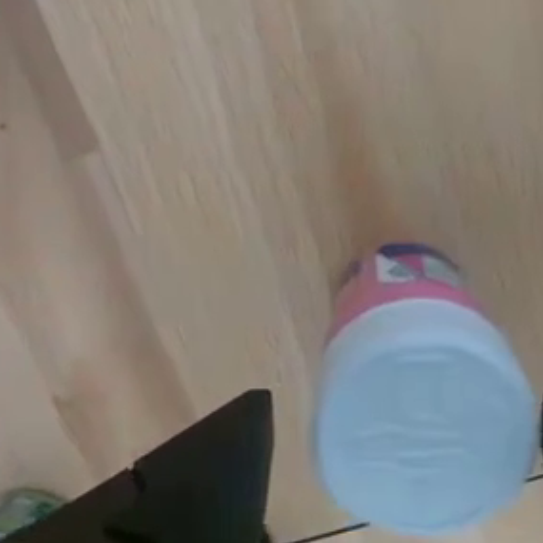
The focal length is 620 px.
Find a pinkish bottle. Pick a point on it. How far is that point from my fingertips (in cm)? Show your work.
Where the fingertips would meet: at (417, 414), depth ≈ 10.9 cm
Pinkish bottle: at (427, 418), depth ≈ 10.0 cm
Ahead = object depth − fingertip depth = 10.0 − 10.9 = -0.9 cm
Right of the fingertips ≈ 0.1 cm
Down from the fingertips ≈ -0.1 cm
Total distance = √(ahead² + right² + down²) = √((-0.9)² + 0.1² + (-0.1)²) = 0.9 cm
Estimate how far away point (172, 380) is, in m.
0.235
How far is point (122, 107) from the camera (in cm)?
16.2
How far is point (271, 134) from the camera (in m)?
0.164
